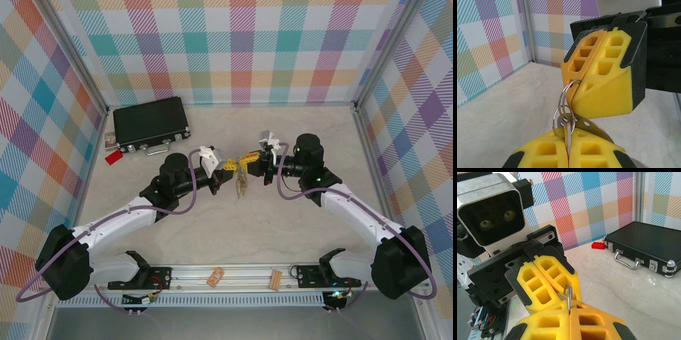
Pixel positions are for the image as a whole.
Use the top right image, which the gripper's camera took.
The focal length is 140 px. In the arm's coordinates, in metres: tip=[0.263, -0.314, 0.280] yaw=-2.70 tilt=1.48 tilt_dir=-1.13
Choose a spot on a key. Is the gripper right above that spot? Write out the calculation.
Key: pixel (568, 135)
Spot straight below the gripper: (568, 136)
Offset right in the picture ≈ 0.000 m
Offset up in the picture ≈ -0.013 m
Picture right, in the arm's axes = (cos(yaw), sin(yaw)) = (cos(-2.70), sin(-2.70)) = (-0.904, -0.427)
Picture up, in the arm's axes = (-sin(yaw), cos(yaw)) = (0.427, -0.904)
Move = offset right × picture right + offset up × picture up = 0.000 × (-0.904, -0.427) + (-0.013) × (0.427, -0.904) = (-0.006, 0.012) m
New position = tip + move = (0.263, -0.314) + (-0.006, 0.012) = (0.257, -0.302) m
Length of the move = √((-0.006)² + 0.012²) = 0.013 m
Lined up (within 0.02 m)? 0.013 < 0.02, so yes
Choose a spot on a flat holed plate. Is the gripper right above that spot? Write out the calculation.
Flat holed plate: pixel (584, 123)
Spot straight below the gripper: (568, 136)
Offset right in the picture ≈ 0.010 m
Offset up in the picture ≈ -0.004 m
Picture right, in the arm's axes = (cos(yaw), sin(yaw)) = (cos(-2.70), sin(-2.70)) = (-0.904, -0.427)
Picture up, in the arm's axes = (-sin(yaw), cos(yaw)) = (0.427, -0.904)
Move = offset right × picture right + offset up × picture up = 0.010 × (-0.904, -0.427) + (-0.004) × (0.427, -0.904) = (-0.011, -0.001) m
New position = tip + move = (0.263, -0.314) + (-0.011, -0.001) = (0.252, -0.315) m
Length of the move = √((-0.011)² + (-0.001)²) = 0.011 m
Lined up (within 0.02 m)? 0.011 < 0.02, so yes
